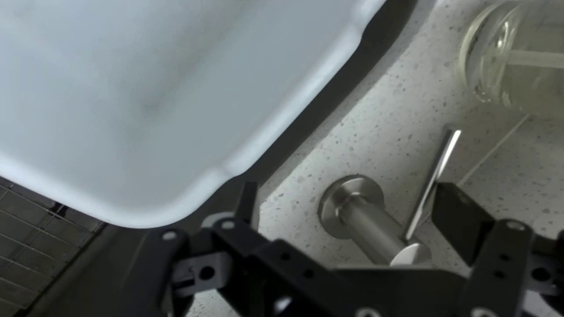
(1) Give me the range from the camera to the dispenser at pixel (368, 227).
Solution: I'd estimate 8.0 in.
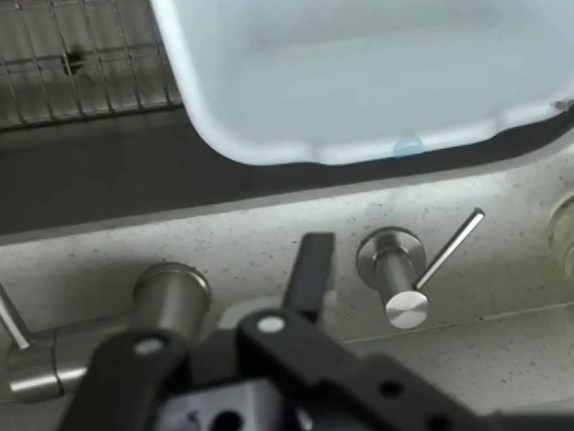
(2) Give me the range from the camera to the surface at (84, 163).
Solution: I'd estimate 24.6 in.
